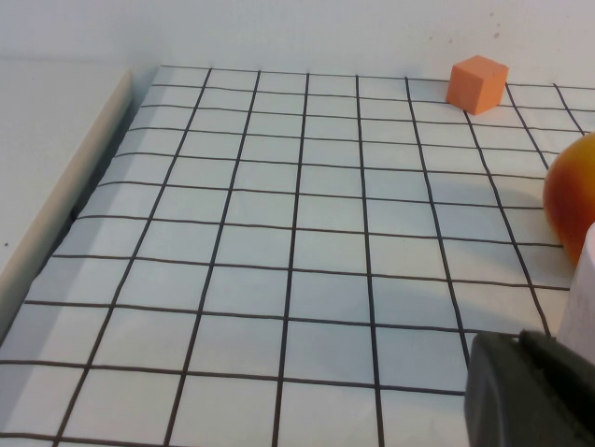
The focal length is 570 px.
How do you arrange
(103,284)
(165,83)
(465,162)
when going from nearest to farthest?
(103,284) → (465,162) → (165,83)

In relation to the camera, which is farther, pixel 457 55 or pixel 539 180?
pixel 457 55

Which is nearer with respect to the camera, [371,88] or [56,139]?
[56,139]

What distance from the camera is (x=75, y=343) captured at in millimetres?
301

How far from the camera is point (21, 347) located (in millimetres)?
298

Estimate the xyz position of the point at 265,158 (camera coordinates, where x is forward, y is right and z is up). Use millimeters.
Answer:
(448, -25, 51)

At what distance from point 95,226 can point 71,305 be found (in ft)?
0.226

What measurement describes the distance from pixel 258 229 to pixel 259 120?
147 mm

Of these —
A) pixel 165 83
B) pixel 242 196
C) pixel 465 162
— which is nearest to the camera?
pixel 242 196

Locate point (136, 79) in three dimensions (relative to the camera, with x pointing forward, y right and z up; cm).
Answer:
(57.8, -16.2, 14.5)

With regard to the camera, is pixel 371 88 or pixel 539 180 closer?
pixel 539 180

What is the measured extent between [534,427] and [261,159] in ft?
1.247

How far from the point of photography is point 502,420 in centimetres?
8.5

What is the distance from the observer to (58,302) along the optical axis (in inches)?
12.71

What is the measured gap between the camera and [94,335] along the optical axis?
0.306 m

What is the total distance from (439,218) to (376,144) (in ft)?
0.331

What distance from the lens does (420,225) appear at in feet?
1.284

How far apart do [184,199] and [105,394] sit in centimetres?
16.0

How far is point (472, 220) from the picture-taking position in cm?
39.8

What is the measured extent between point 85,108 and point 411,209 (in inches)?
11.48

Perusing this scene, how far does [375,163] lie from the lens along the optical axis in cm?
45.0

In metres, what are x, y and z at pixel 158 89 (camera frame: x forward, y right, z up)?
(0.529, -0.129, 0.124)

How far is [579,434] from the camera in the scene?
0.078 meters
